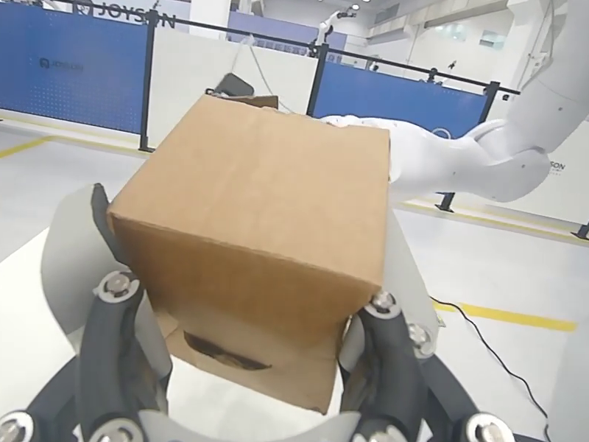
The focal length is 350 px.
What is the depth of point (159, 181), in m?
0.103
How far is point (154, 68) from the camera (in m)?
3.030
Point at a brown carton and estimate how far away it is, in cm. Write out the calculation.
Position in the image: (252, 226)
Edge pixels: (126, 185), (381, 284)
Apparent size = √((381 - 126)² + (284 - 185)²) = 274 px
Real size ≈ 7.4 cm
Depth = focal length × real size / apparent size = 350 × 7.4 / 274 = 9.5 cm
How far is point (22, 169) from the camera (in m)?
2.385
